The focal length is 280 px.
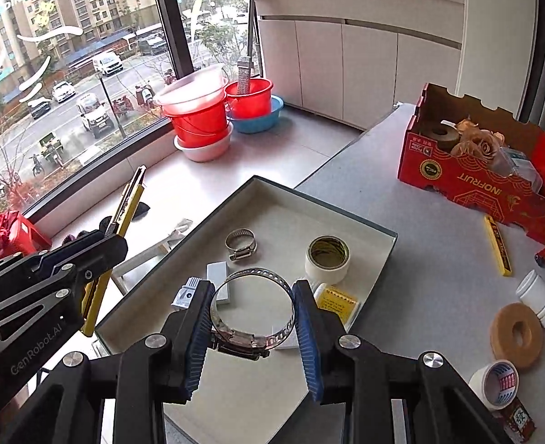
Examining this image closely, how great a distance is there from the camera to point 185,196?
4.077 ft

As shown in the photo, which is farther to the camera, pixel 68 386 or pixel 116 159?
pixel 116 159

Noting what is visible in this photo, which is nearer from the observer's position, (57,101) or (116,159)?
(57,101)

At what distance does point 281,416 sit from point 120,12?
5.239ft

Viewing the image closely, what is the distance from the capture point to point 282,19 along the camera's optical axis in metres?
1.220

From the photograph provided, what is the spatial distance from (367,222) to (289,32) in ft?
4.522

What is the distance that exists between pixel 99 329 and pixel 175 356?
0.784 feet

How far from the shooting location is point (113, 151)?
4.216ft

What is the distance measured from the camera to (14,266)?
4.54 inches

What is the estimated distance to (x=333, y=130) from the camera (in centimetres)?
147.1

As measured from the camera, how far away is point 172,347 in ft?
0.247

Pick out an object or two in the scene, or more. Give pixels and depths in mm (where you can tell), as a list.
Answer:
- tape roll (327,257): 314 mm
- red box (478,177): 305 mm
- grey tray (382,264)
- counter (432,269): 292 mm
- plug adapter (187,292)
- metal hose clamp (251,314): 117 mm

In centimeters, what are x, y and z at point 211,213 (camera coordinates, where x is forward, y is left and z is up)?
(33.6, 7.4, 1.0)

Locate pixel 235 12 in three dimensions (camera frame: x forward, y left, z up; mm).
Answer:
(1353, 205, 1270)

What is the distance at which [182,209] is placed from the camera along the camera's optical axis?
1186 millimetres

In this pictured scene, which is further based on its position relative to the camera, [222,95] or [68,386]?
[222,95]

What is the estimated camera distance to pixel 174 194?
126.7 centimetres

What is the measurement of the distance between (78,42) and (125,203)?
4.485ft
